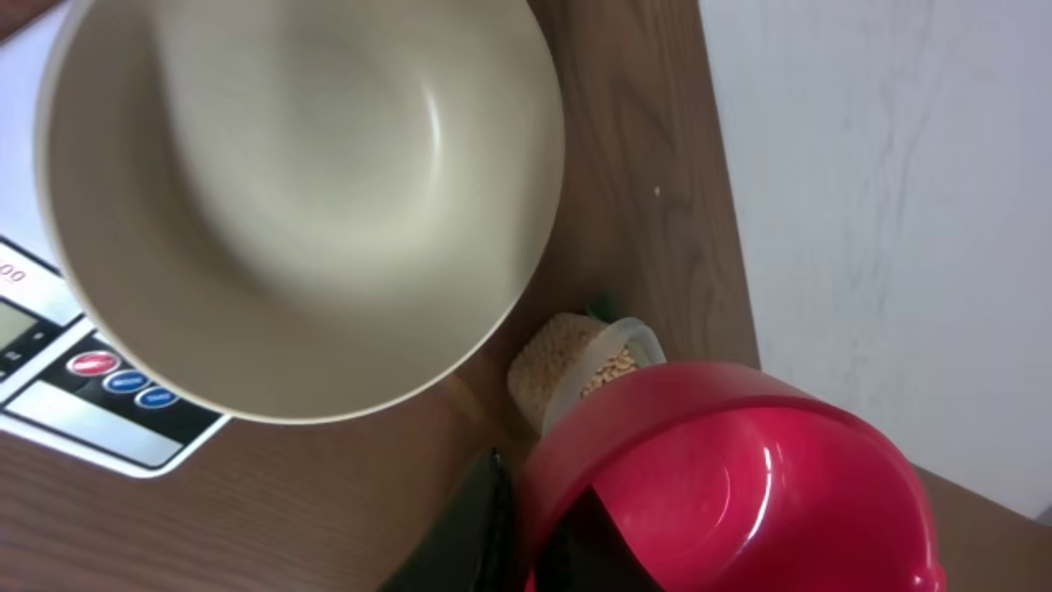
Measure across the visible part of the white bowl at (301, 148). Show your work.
True span ~ 16.4 cm
Opposite edges: (46, 211), (554, 211)
Apparent span = 554 - 46 = 508 px
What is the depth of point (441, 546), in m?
0.062
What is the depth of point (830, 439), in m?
0.105
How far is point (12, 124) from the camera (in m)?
0.167
